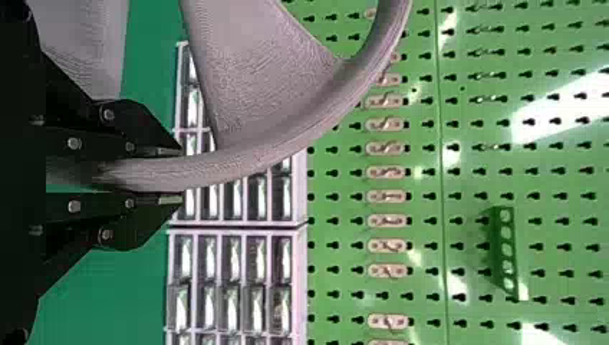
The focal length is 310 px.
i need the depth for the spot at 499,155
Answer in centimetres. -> 61.5 centimetres
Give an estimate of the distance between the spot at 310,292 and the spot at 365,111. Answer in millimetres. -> 396 millimetres
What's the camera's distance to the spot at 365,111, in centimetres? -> 65.5 centimetres
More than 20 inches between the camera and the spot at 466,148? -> yes
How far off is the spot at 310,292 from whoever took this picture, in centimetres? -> 64.4 centimetres
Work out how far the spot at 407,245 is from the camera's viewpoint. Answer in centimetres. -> 62.8 centimetres
